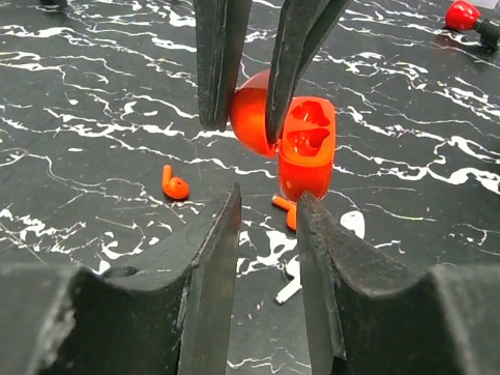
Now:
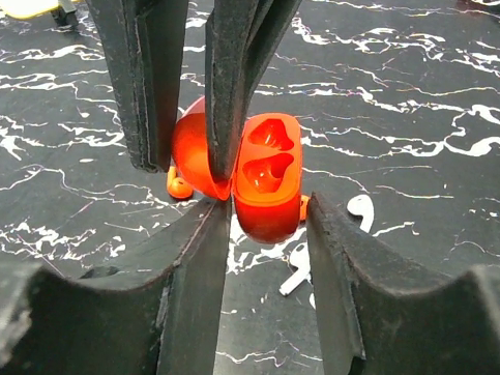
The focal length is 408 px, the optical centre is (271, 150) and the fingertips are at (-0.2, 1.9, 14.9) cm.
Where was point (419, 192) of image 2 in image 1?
[405, 213]
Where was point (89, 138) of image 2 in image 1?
[78, 127]
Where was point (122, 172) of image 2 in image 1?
[115, 166]
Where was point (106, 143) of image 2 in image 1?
[96, 134]
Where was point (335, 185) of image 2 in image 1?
[328, 199]
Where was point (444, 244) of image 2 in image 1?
[427, 264]
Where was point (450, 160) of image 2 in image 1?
[432, 185]
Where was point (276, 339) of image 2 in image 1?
[272, 345]
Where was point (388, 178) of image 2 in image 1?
[377, 197]
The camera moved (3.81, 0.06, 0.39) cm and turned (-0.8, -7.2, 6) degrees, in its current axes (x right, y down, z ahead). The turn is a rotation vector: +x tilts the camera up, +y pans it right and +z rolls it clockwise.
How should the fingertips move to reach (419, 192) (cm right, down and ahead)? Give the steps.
Match in image 1: (405, 213)
Lens distortion: small
Without the rotation = (405, 213) rotated by (0.8, 7.2, -6) degrees = (470, 192)
Disparity in x = 470 - 419 = 51 px
Pixels from centre = 470 - 271 = 199 px
Depth = (focal length * move right - pixels from centre * move ahead) / disparity = (408 * 3.81 - 199 * 0.39) / 51 = (1554.48 - 77.61) / 51 = 1476.87 / 51 = 29.0 cm
Right of the camera = (x - centre x) * depth / focal length = (419 - 271) * 29.0 / 408 = 10.5 cm
Down from the camera = (y - centre y) * depth / focal length = (192 - 150) * 29.0 / 408 = 3.0 cm
Offset = (right, down, depth) - fingertips = (10.5, 3.0, 29.0) - (-0.2, 1.9, 14.9) = (10.7, 1.1, 14.1) cm
Between the fingers? no
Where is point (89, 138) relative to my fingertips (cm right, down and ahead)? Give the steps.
Match in image 1: (78, 127)
Lens distortion: small
Without the rotation = (78, 127) rotated by (0.8, 7.2, -6) degrees = (136, 139)
Disparity in x = 136 - 89 = 47 px
Pixels from centre = 136 - 271 = -135 px
Depth = (focal length * move right - pixels from centre * move ahead) / disparity = (408 * 3.81 - (-135) * 0.39) / 47 = (1554.48 - (-52.65)) / 47 = 1607.13 / 47 = 34.2 cm
Right of the camera = (x - centre x) * depth / focal length = (89 - 271) * 34.2 / 408 = -15.3 cm
Down from the camera = (y - centre y) * depth / focal length = (138 - 150) * 34.2 / 408 = -1.0 cm
Offset = (right, down, depth) - fingertips = (-15.3, -1.0, 34.2) - (-0.2, 1.9, 14.9) = (-15.1, -2.9, 19.3) cm
Between the fingers? no
